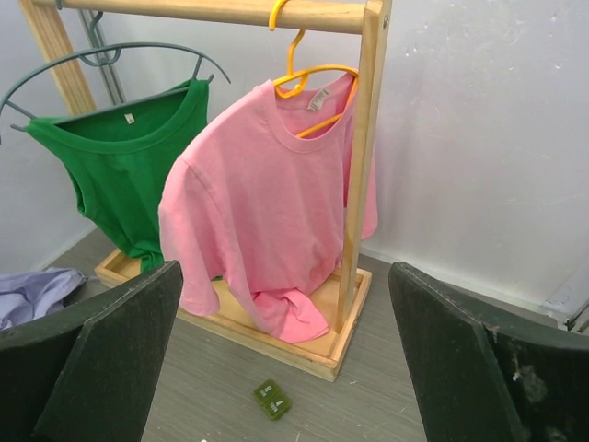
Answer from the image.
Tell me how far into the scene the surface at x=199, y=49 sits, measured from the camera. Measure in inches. roughly 30.6 inches
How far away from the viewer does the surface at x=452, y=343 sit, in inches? roughly 3.6 inches
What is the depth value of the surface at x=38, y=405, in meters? roughly 0.068 meters
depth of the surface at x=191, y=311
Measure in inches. roughly 18.2 inches
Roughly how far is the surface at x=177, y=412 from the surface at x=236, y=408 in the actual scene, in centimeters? roughly 10.4 centimeters
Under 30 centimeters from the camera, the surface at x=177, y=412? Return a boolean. false
